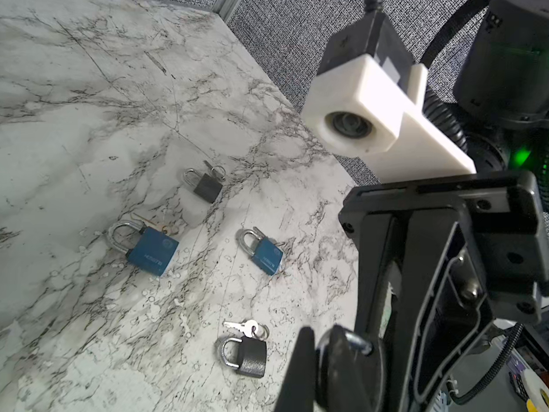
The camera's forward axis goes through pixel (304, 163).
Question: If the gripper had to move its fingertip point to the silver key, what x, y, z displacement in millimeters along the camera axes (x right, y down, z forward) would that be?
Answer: (-77, 107, 234)

